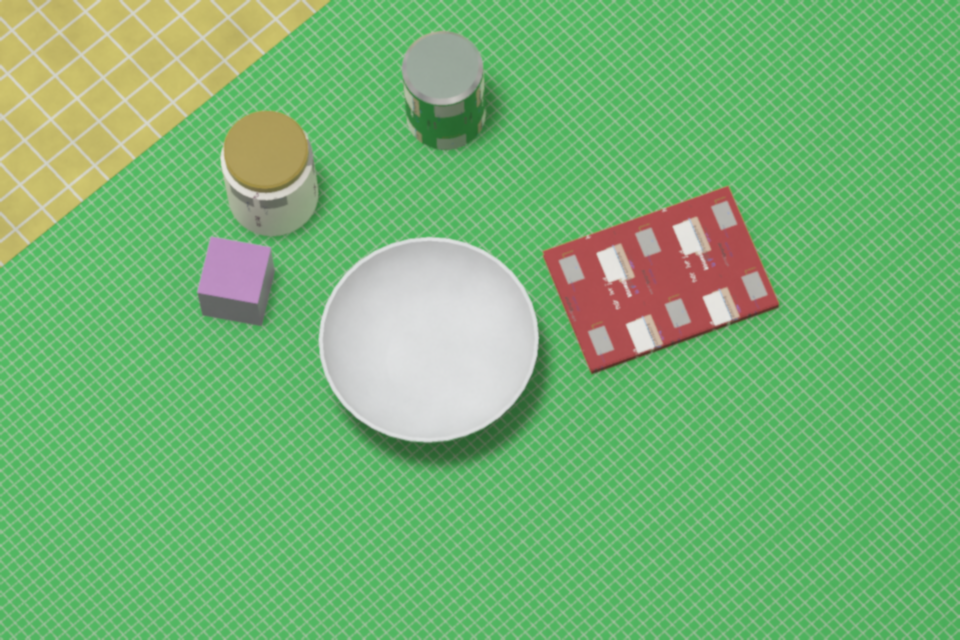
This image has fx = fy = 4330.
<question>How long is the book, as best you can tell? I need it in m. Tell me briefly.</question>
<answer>around 0.19 meters</answer>
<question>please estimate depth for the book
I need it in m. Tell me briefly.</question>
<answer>That's 3.97 meters.</answer>
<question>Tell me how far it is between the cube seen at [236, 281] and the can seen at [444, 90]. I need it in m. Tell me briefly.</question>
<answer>~0.26 meters</answer>
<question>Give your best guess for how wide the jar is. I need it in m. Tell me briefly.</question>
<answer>Best guess: 0.08 meters.</answer>
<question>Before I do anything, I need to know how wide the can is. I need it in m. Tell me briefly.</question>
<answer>About 0.07 meters, judging by the image.</answer>
